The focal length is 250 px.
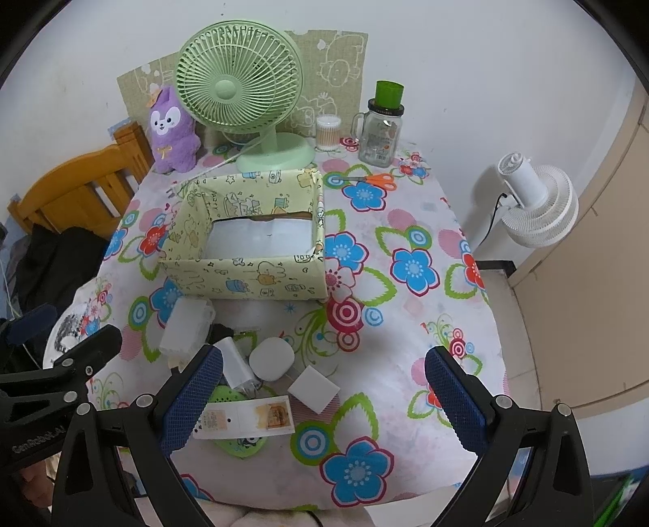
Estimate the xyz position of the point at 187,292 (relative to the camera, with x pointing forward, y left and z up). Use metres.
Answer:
(0.306, 0.185, -0.021)

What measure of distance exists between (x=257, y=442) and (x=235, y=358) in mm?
104

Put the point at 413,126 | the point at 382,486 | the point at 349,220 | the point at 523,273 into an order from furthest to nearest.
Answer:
the point at 523,273
the point at 413,126
the point at 349,220
the point at 382,486

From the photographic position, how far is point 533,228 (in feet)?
1.628

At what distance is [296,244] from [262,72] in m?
0.265

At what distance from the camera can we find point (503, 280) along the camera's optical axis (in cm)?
120.8

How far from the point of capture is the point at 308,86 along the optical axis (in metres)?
0.446

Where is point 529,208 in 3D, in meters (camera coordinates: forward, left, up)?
(0.512, -0.591, 0.197)

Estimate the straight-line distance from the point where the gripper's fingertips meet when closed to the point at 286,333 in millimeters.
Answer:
193

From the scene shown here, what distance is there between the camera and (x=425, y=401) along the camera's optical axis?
0.877ft

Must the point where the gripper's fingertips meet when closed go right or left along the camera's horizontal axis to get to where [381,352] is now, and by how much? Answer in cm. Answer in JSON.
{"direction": "right", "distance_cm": 7.3}

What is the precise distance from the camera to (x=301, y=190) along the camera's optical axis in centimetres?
34.9

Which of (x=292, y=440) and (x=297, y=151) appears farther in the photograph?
(x=297, y=151)

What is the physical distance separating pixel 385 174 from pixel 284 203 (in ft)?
0.807

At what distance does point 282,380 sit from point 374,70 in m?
0.627

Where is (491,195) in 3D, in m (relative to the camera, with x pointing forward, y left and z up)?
(0.736, -0.623, 0.303)

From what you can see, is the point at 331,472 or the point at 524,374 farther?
the point at 524,374

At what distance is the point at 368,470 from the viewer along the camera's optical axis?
0.739 feet

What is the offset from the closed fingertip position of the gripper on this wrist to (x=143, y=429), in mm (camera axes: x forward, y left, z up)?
(-80, 54, -9)

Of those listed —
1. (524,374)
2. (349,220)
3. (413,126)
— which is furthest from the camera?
(524,374)

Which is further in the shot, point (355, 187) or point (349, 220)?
point (355, 187)

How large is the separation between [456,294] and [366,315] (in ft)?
0.493

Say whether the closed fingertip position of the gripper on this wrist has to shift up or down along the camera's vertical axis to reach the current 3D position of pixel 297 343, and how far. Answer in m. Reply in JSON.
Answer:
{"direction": "down", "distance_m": 0.047}

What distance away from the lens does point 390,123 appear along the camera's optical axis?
0.403 meters

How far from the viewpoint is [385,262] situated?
0.370 m

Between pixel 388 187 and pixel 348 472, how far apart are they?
481 millimetres

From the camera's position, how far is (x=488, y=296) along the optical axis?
115.8 cm
